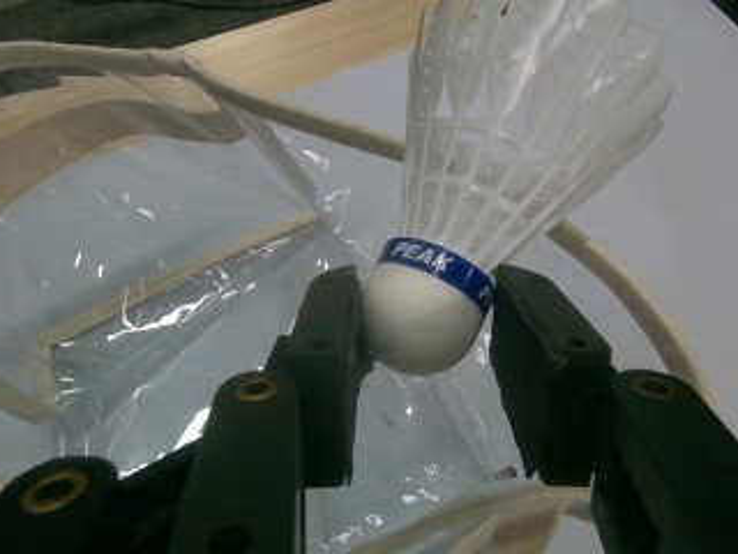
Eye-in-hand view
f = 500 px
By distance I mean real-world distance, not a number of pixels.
Q1. How long would a straight line from the spot at (524, 199) to the spot at (21, 363) be? No need to be exact. Reply in plain English.
A1. That's roughly 272 mm.

Q2. Please estimate how far the spot at (247, 289) lies from the spot at (58, 114). No need to be exact. Reply in plain English.
A2. Approximately 155 mm.

Q3. How far does the camera sit from the spot at (21, 363)? No need to be exact. Reply in plain English.
A3. Close to 261 mm.

Q4. What depth would a depth sensor at the camera report for the spot at (130, 26)? No need to be exact. Reply in plain English.
A4. The depth is 1296 mm.

Q5. Can you tell how far the spot at (247, 289) is from the camera? No need to be exact. Reply in plain English.
A5. The depth is 345 mm.

Q6. Is the spot at (524, 199) less than 200 mm out from the lens? Reply YES or NO.
A6. YES

Q7. Need the farther of the spot at (51, 393) and the spot at (58, 114) from the camera. Reply in plain English.
A7. The spot at (51, 393), I'd say.

